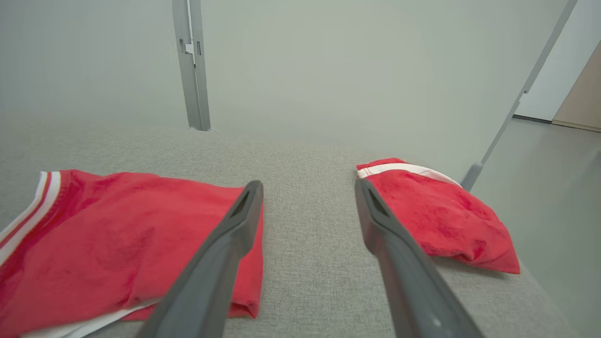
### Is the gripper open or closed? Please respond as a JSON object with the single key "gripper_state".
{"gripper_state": "open"}

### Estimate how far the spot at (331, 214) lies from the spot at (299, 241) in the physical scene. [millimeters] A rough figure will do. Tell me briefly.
Looks like 62 mm.

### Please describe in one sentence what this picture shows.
Two dark gripper fingers extend over a grey, textured surface on which two pieces of red fabric with white trim lie, with a pale panel behind them.

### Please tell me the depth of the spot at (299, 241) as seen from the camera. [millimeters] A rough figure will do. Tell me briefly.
That's 257 mm.

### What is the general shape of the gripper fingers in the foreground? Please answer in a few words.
Long, narrow and tapering

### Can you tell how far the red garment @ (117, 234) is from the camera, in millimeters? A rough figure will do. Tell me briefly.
Around 190 mm.

